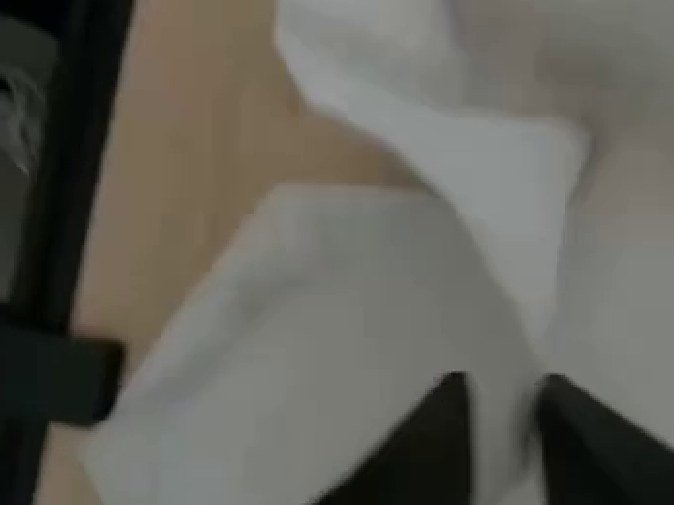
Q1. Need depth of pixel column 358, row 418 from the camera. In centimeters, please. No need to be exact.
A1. 18 cm

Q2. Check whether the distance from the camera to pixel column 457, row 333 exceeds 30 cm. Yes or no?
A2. no

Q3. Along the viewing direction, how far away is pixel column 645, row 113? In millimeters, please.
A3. 169 mm

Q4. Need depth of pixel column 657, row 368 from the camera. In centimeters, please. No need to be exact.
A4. 16 cm

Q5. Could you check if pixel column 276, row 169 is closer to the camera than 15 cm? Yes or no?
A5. no

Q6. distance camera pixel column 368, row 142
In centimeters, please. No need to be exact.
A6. 18 cm

